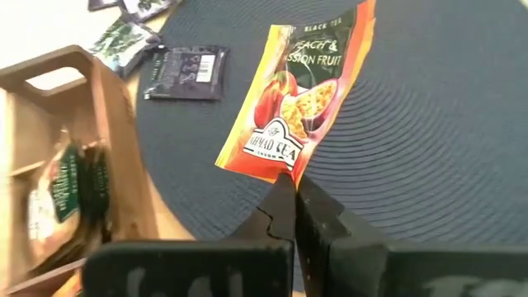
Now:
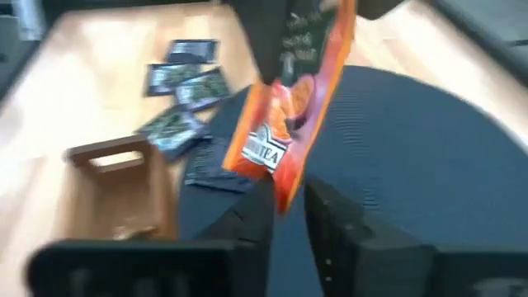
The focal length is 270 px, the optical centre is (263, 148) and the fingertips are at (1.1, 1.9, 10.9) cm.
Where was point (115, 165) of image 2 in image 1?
[59, 87]
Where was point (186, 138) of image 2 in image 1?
[138, 50]
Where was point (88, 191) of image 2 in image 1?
[33, 120]
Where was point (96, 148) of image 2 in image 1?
[22, 67]
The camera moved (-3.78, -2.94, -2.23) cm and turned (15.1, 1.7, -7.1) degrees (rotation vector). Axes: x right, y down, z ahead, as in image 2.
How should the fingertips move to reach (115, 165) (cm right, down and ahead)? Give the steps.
Match in image 1: (59, 87)
Lens distortion: small
Without the rotation = (59, 87) rotated by (-15.1, -1.7, 7.1) degrees = (59, 134)
Parallax in x = 59 - 115 = -56 px
Pixels from centre = 59 - 263 = -204 px
Depth = (focal length · move right - pixels from centre · move ahead) / parallax = (270 · (-3.78) - (-204) · (-2.23)) / (-56) = (-1020.6 - 454.92) / (-56) = -1475.52 / (-56) = 26.3 cm
Right of the camera = (x - centre x) · depth / focal length = (115 - 263) · 26.3 / 270 = -14.4 cm
Down from the camera = (y - centre y) · depth / focal length = (165 - 148) · 26.3 / 270 = 1.7 cm
Offset = (right, down, depth) - fingertips = (-14.4, 1.7, 26.3) - (1.1, 1.9, 10.9) = (-15.5, -0.2, 15.4) cm
Between the fingers? no
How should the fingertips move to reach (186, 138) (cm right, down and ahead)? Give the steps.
Match in image 1: (138, 50)
Lens distortion: small
Without the rotation = (138, 50) rotated by (-15.1, -1.7, 7.1) degrees = (145, 110)
Parallax in x = 145 - 186 = -41 px
Pixels from centre = 145 - 263 = -118 px
Depth = (focal length · move right - pixels from centre · move ahead) / parallax = (270 · (-3.78) - (-118) · (-2.23)) / (-41) = (-1020.6 - 263.14) / (-41) = -1283.74 / (-41) = 31.3 cm
Right of the camera ≈ -9.1 cm
Down from the camera ≈ -1.2 cm
Offset = (right, down, depth) - fingertips = (-9.1, -1.2, 31.3) - (1.1, 1.9, 10.9) = (-10.2, -3.1, 20.4) cm
Between the fingers? no
